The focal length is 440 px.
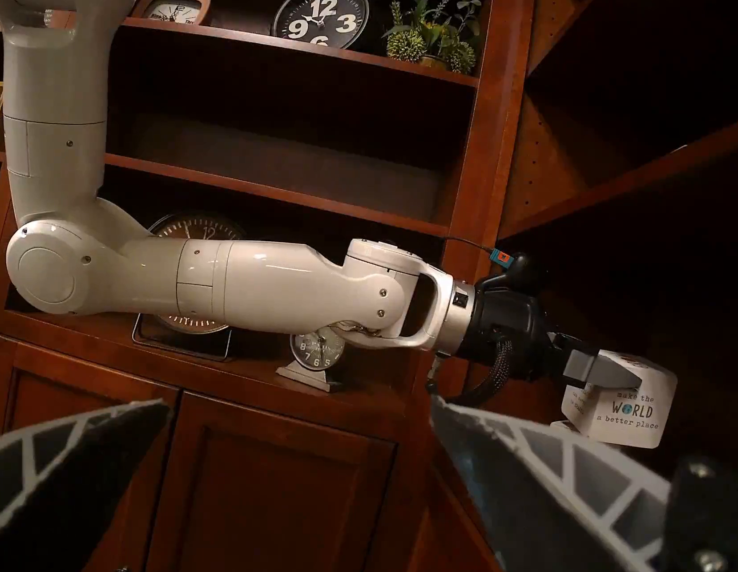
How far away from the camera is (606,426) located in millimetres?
409

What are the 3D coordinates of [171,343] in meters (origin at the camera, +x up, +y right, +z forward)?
(-0.106, -0.358, 0.747)

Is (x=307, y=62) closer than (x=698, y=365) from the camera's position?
No

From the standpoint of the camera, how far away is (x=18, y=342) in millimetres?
616

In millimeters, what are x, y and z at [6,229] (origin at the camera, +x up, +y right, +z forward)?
(102, -629, 634)

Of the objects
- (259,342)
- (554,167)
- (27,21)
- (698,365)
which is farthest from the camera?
(259,342)

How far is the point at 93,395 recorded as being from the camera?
0.628 m

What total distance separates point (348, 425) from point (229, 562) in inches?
11.65

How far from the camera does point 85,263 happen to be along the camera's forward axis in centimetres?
33.1

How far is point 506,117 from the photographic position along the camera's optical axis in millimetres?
663

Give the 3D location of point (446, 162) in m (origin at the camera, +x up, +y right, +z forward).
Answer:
(0.249, 0.161, 0.891)

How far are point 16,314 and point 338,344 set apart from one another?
566 mm

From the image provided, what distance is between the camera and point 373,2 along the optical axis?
81.1 centimetres

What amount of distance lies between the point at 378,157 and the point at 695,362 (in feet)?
2.264

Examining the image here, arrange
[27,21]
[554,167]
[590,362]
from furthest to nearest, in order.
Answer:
1. [554,167]
2. [590,362]
3. [27,21]

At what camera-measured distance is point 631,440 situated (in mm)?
412

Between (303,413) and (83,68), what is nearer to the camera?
(83,68)

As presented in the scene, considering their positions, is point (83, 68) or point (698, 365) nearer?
point (83, 68)

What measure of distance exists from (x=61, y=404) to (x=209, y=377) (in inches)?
10.52

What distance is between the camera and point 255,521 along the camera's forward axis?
635mm

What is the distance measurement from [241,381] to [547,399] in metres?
0.465

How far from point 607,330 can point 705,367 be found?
0.152 m

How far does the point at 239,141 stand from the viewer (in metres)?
0.943
